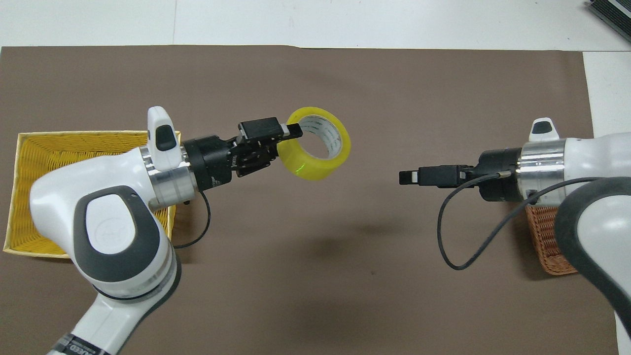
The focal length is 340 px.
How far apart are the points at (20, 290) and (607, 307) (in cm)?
145.2
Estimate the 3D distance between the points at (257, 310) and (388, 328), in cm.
32.6
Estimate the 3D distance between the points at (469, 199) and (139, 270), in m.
0.784
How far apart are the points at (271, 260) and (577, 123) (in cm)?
88.9
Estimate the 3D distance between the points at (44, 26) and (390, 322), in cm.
122.8
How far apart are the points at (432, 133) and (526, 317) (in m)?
0.516
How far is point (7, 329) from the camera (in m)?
0.814
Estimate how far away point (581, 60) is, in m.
0.932
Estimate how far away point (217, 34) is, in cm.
93.4
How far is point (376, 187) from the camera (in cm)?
88.3
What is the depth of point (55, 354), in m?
0.400
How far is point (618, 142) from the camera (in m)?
0.375
